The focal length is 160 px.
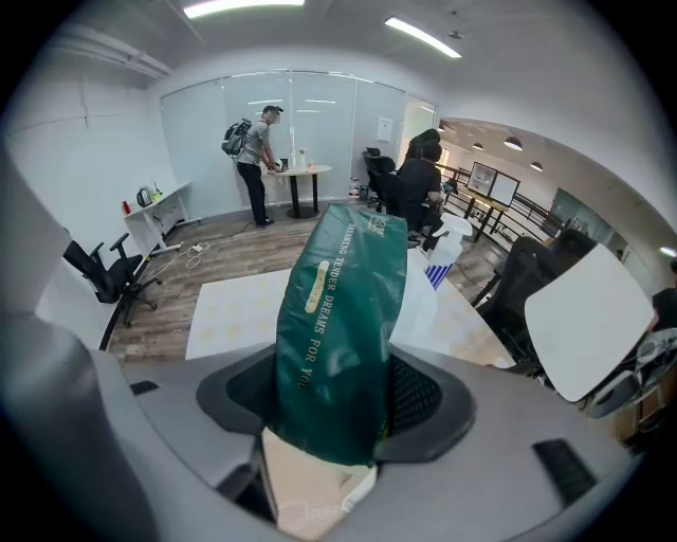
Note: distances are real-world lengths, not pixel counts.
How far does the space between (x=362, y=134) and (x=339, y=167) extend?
31.03 inches

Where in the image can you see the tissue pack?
[339,319]

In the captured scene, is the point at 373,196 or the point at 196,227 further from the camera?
the point at 373,196

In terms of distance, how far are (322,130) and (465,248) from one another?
10.229ft

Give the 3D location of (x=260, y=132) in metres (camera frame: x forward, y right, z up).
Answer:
(1.505, -0.909, 1.636)

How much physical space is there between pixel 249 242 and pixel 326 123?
2421 mm

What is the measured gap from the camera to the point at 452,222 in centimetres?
29.8

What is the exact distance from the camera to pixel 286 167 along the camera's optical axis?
214.8 centimetres

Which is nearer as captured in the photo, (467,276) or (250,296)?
(250,296)

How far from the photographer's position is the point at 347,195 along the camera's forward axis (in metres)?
3.288

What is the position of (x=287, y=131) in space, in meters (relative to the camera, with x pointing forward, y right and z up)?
(2.186, -0.821, 2.303)

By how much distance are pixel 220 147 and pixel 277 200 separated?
1449mm

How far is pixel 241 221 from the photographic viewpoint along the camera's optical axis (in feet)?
8.126

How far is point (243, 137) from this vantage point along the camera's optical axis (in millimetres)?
1535

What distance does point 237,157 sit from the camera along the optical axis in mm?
1684

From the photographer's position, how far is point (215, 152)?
6.696ft

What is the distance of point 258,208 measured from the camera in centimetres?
211.8

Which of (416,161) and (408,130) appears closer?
(416,161)
